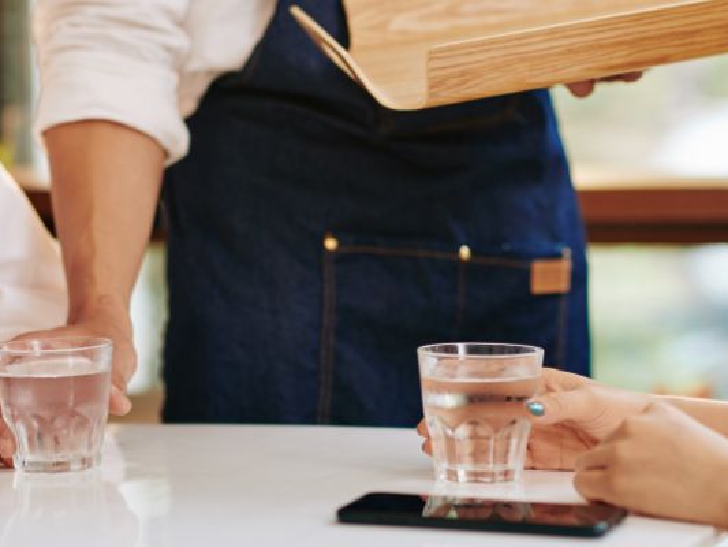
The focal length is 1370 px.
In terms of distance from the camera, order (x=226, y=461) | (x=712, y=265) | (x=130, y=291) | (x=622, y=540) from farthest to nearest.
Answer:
1. (x=712, y=265)
2. (x=130, y=291)
3. (x=226, y=461)
4. (x=622, y=540)

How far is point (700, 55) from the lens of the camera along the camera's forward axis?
1083 mm

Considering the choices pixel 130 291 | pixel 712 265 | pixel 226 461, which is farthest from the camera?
pixel 712 265

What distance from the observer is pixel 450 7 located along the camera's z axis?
1.34m

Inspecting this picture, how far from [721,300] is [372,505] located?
229cm

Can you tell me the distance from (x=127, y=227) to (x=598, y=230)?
152cm

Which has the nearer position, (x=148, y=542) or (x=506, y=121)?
(x=148, y=542)

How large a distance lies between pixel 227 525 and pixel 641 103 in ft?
9.80

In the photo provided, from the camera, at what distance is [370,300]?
1.61m

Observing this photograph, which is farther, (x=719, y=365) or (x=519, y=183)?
(x=719, y=365)

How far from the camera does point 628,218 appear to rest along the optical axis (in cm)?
271

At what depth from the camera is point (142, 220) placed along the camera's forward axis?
1.45 metres

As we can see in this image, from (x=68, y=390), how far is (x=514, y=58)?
0.43m

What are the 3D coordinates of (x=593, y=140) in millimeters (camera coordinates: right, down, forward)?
(617, -358, 3712)

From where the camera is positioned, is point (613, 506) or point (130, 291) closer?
point (613, 506)

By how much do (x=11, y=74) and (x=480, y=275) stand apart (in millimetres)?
3308

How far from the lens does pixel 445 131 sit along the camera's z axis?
159 cm

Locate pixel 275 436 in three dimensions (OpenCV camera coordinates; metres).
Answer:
(-0.08, 0.14, 1.19)

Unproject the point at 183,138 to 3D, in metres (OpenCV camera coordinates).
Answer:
(-0.20, -0.15, 1.48)

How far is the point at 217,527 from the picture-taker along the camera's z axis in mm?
865

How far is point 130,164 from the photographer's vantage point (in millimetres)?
1439

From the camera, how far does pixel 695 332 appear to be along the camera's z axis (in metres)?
3.22

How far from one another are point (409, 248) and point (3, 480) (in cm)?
69
